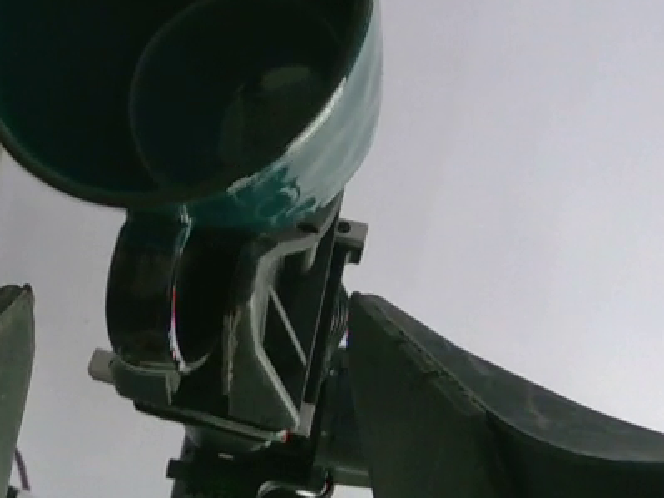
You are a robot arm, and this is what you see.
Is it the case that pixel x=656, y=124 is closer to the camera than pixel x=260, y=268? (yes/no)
no
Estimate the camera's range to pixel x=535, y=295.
88.6 cm
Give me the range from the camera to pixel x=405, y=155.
84.5 cm
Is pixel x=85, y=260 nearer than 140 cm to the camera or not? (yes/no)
yes
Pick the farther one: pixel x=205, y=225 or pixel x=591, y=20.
pixel x=591, y=20
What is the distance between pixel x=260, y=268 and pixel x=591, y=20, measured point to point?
77.9 cm
